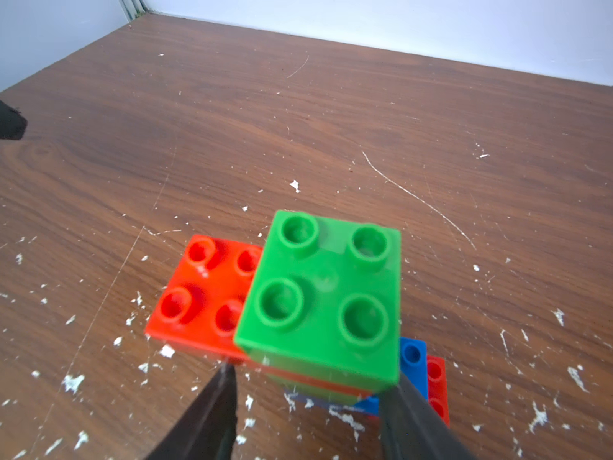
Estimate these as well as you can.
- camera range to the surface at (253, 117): 32 centimetres.
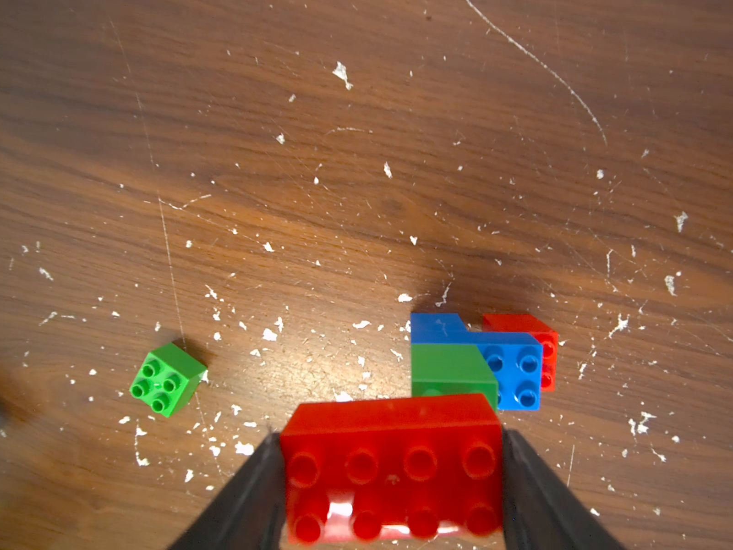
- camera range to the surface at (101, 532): 26 centimetres.
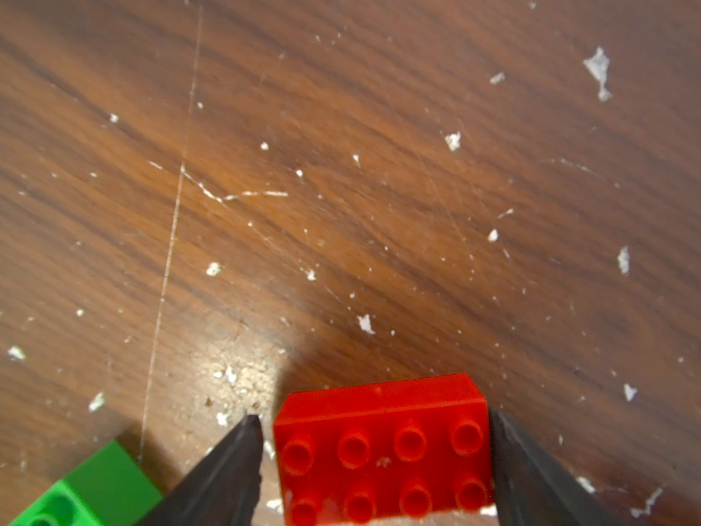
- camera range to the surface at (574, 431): 10 centimetres.
